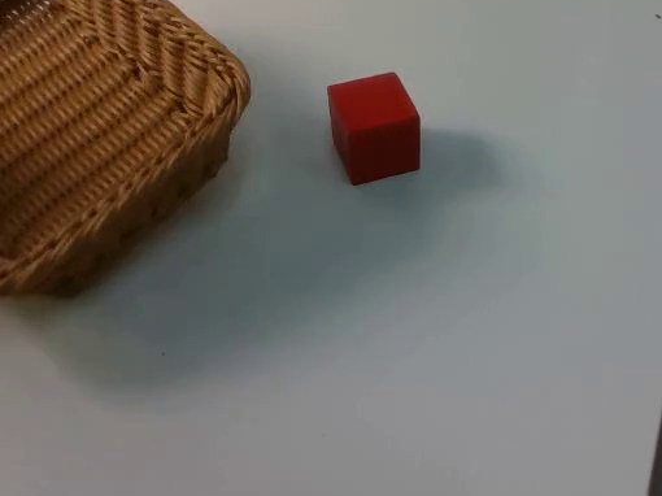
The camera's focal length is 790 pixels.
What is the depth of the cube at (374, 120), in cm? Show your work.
Physical span ≈ 6.8 cm
Edge pixels: (364, 77), (387, 176)
Apparent span = √((387 - 364)² + (176 - 77)²) = 102 px
Depth = focal length · physical span / apparent span = 790 · 6.8 / 102 = 52.7 cm
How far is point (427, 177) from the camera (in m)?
0.54
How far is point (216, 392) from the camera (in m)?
0.43
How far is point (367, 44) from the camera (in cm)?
64.1
